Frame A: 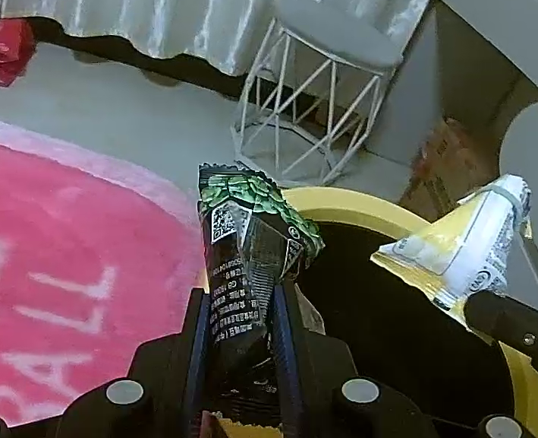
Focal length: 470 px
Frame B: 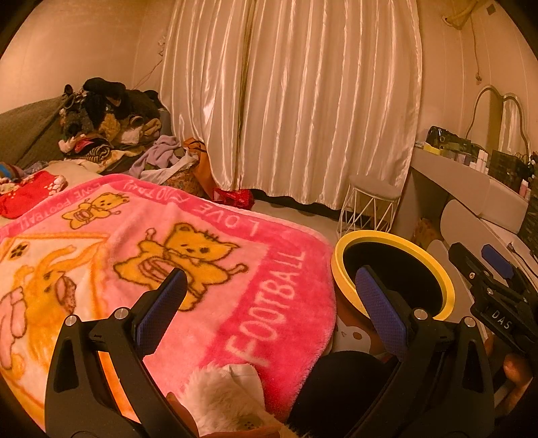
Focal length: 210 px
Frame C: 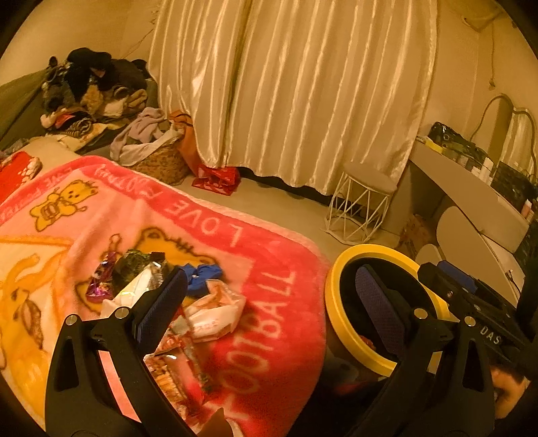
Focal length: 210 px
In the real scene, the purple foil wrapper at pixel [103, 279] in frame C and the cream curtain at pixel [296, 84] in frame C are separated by 4.4 feet, point to point.
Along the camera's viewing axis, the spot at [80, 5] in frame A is 4.0 feet out.
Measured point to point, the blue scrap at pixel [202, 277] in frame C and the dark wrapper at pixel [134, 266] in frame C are 0.4 feet apart.
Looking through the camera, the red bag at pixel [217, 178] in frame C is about 4.8 feet away.
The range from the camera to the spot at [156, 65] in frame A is 4.7 feet.
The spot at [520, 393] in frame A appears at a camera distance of 1.0 feet.
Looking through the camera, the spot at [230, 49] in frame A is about 4.4 feet away.
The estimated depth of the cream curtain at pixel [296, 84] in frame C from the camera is 3.6 feet.
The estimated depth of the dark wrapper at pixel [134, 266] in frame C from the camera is 0.8 feet.
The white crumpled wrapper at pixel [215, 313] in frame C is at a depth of 0.6 feet.
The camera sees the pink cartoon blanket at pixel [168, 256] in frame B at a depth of 1.1 feet.
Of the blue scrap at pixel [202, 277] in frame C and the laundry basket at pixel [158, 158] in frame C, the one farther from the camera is the laundry basket.
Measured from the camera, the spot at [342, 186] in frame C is 3.9 feet away.
